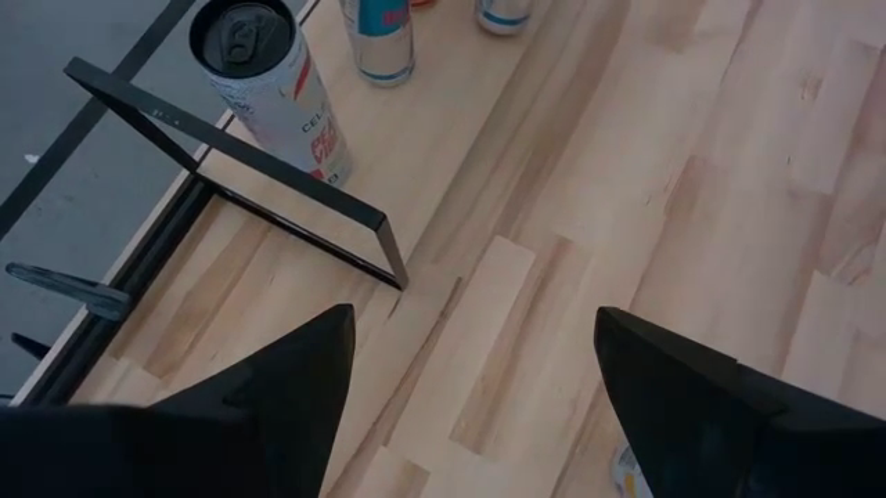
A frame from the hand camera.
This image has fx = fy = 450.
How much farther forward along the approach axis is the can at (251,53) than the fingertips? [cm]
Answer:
15.2 centimeters.
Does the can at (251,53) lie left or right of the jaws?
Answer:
Left.
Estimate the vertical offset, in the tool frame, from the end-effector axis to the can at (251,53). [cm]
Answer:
7.4 centimeters up.
